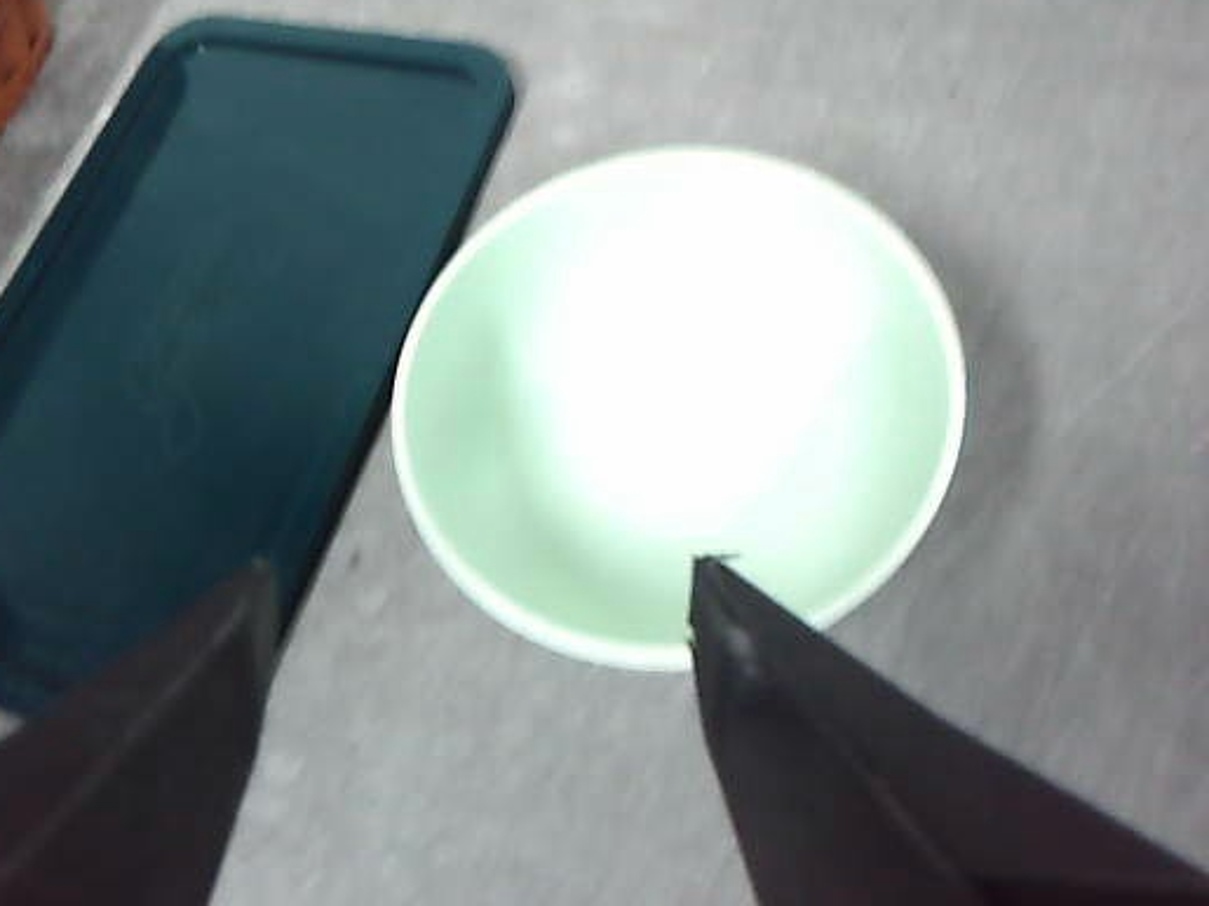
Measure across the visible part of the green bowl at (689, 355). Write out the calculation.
Real size ≈ 13.8 cm
Edges: (401, 487), (952, 322)
Apparent size = √((952 - 401)² + (487 - 322)²) = 575 px
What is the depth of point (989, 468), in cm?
28.3
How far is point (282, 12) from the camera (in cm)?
43.6
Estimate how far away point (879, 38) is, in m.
0.353
